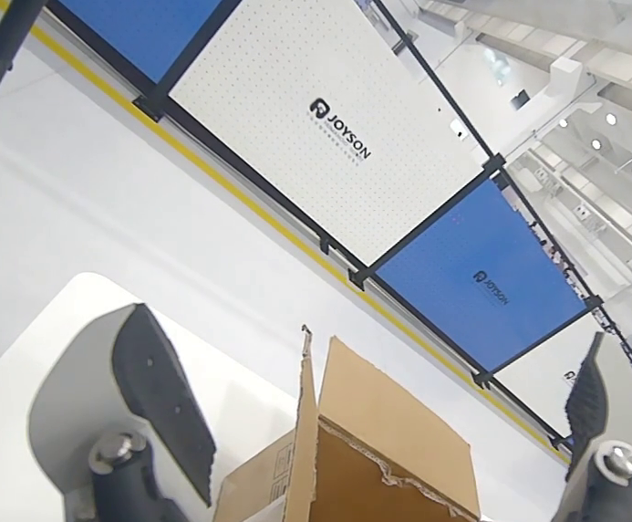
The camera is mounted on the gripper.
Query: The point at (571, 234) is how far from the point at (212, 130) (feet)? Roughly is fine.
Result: Roughly 19 feet.
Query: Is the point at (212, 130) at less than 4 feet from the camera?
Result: Nope.
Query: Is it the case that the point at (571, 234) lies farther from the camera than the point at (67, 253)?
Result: Yep.
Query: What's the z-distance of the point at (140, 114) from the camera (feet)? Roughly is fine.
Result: Roughly 8 feet.
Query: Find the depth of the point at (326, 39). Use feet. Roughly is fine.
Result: Roughly 7 feet.
